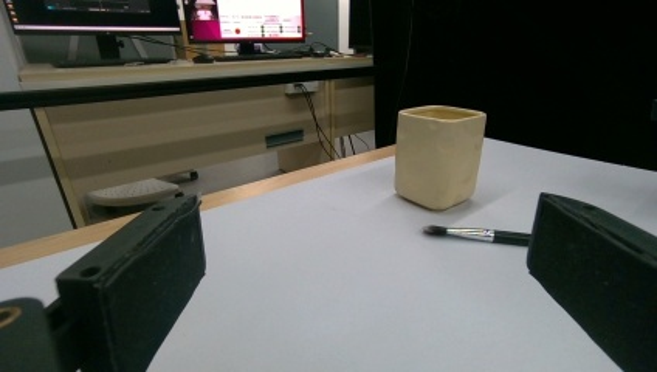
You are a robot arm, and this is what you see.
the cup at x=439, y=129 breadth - 9.6cm
